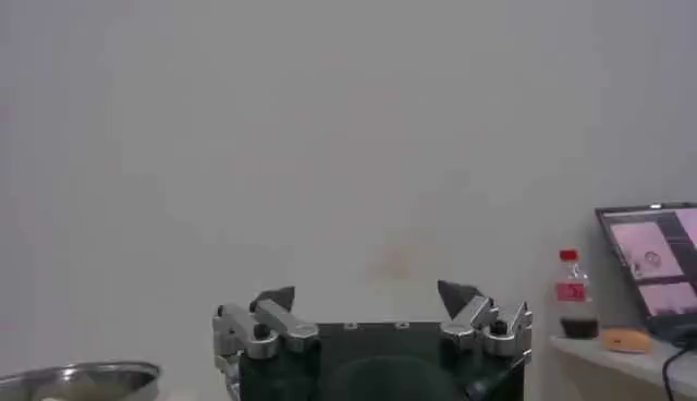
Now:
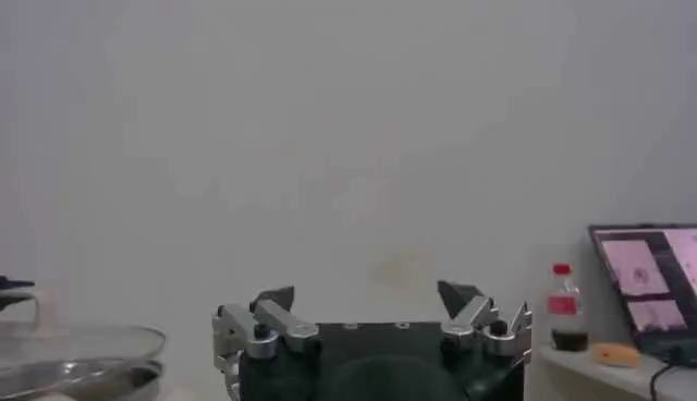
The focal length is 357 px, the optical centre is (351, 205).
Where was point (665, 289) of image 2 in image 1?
[679, 271]
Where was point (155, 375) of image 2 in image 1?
[153, 377]
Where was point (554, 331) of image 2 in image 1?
[563, 319]
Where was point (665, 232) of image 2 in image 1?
[677, 212]
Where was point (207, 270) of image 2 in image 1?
[206, 271]
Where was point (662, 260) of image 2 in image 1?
[675, 242]
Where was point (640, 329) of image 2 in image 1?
[653, 313]
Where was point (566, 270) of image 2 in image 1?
[574, 256]
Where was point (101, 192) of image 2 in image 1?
[97, 197]
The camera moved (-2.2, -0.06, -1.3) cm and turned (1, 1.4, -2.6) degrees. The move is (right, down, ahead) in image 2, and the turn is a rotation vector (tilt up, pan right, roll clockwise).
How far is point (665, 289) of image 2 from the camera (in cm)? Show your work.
In image 1: (679, 271)
Lens distortion: small
Corrected for the turn = (679, 271) rotated by (-1, -1.4, 2.6) degrees = (661, 290)
Shift in x = 661 - 665 = -4 px, too small to triangulate
Depth ≈ 76.0 cm
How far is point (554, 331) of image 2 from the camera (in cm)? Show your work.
In image 1: (563, 319)
Lens distortion: small
Corrected for the turn = (563, 319) rotated by (-1, -1.4, 2.6) degrees = (547, 334)
Shift in x = 547 - 554 = -7 px, too small to triangulate
Depth ≈ 72.0 cm
